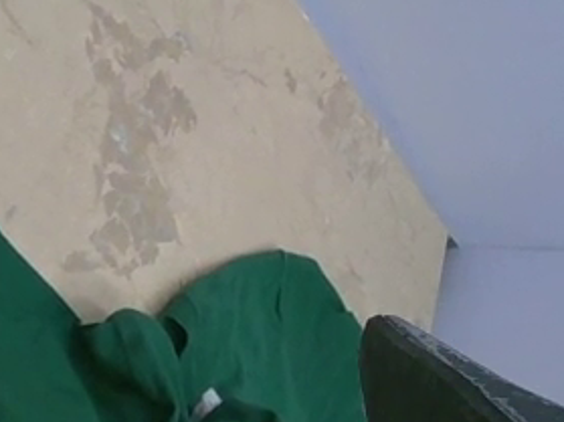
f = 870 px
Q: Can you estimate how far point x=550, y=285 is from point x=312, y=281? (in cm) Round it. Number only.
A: 41
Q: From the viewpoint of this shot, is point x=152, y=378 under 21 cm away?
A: No
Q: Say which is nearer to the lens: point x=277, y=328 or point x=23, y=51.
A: point x=23, y=51
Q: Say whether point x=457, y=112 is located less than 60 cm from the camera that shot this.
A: No
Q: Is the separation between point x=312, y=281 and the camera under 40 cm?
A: No
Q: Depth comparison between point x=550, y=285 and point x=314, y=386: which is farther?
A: point x=550, y=285
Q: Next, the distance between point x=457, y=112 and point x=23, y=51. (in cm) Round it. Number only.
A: 51
